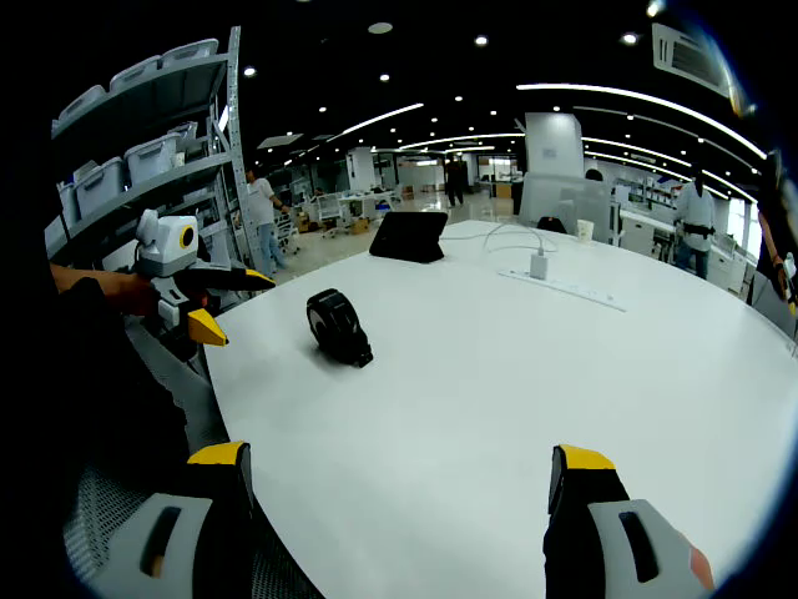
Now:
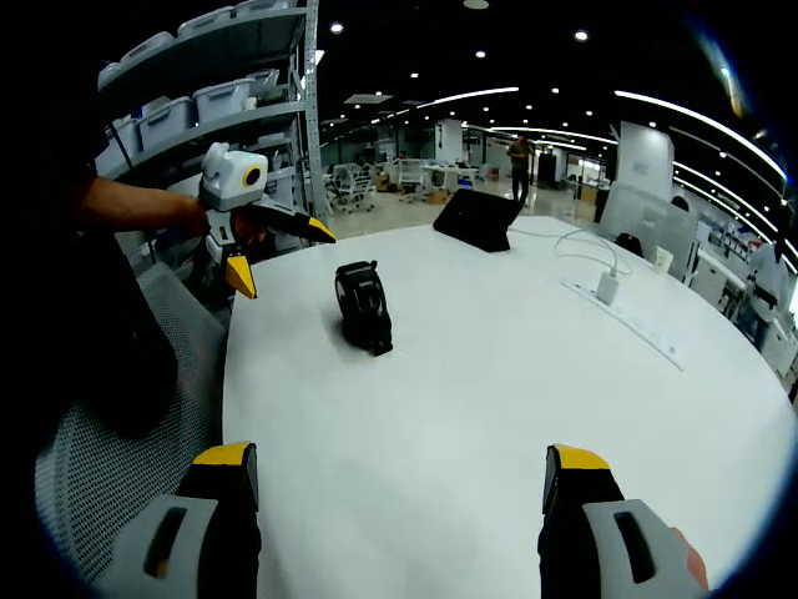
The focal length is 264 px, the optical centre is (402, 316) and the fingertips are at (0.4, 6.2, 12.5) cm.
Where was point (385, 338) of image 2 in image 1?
[364, 350]
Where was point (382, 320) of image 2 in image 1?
[357, 335]
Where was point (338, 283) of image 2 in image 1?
[312, 312]
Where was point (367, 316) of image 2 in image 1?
[345, 334]
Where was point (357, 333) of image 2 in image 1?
[339, 351]
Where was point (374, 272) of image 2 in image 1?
[341, 296]
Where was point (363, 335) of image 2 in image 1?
[345, 351]
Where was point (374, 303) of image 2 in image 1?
[350, 321]
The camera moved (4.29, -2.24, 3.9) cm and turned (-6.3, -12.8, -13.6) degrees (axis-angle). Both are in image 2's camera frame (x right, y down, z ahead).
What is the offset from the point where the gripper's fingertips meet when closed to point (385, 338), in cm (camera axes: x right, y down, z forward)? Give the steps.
Same point in image 1: (364, 350)
Lens distortion: small
Without the rotation = (364, 350) rotated by (6.3, 12.8, 13.6) degrees = (419, 318)
Parallax in x = 419 - 385 = 34 px
Pixels from centre = 419 - 402 = 17 px
Depth = (focal length · move right - pixels from centre · move ahead) / parallax = (264 · 4.29 - 17 · 3.9) / 34 = (1132.56 - 66.3) / 34 = 1066.26 / 34 = 31.4 cm
Right of the camera = (x - centre x) · depth / focal length = (385 - 402) · 31.4 / 264 = -2.0 cm
Down from the camera = (y - centre y) · depth / focal length = (338 - 316) · 31.4 / 264 = 2.6 cm
From the fingertips = (right, down, depth) - fingertips = (-2.0, 2.6, 31.4) - (0.4, 6.2, 12.5) = (-2.4, -3.6, 18.9) cm
Between the fingers? no
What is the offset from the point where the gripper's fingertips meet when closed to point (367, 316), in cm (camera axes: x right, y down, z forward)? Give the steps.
Same point in image 1: (345, 334)
Lens distortion: small
Without the rotation = (345, 334) rotated by (6.3, 12.8, 13.6) degrees = (405, 298)
Parallax in x = 405 - 367 = 38 px
Pixels from centre = 405 - 402 = 3 px
Depth = (focal length · move right - pixels from centre · move ahead) / parallax = (264 · 4.29 - 3 · 3.9) / 38 = (1132.56 - 11.7) / 38 = 1120.86 / 38 = 29.5 cm
Right of the camera = (x - centre x) · depth / focal length = (367 - 402) · 29.5 / 264 = -3.9 cm
Down from the camera = (y - centre y) · depth / focal length = (316 - 316) · 29.5 / 264 = 0.0 cm
From the fingertips = (right, down, depth) - fingertips = (-3.9, 0.0, 29.5) - (0.4, 6.2, 12.5) = (-4.3, -6.2, 17.0) cm
Between the fingers? no
